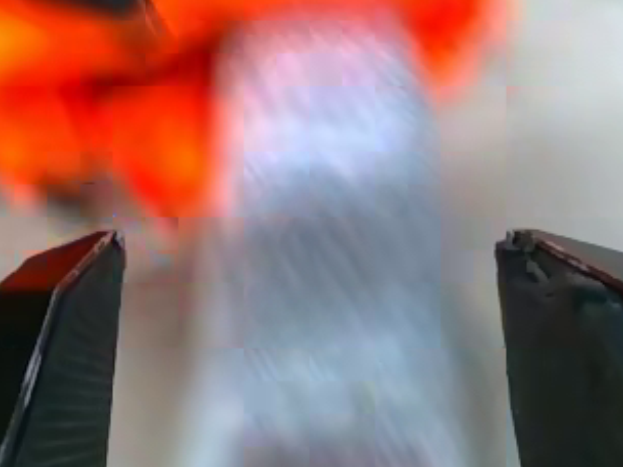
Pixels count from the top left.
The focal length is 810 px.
Input: If I'm looking through this camera, how far away is the white tube at pixel (316, 369)?
Output: roughly 0.122m
Input: How much deeper does pixel (167, 236) sit in the image than pixel (244, 420)?
Output: roughly 0.041m
Input: What's the camera depth reading for pixel (515, 353)?
Output: roughly 0.100m
Input: does pixel (320, 89) sit further than 0.06m away from the lens
Output: yes
Input: What's the depth to pixel (519, 281)?
Output: roughly 0.098m
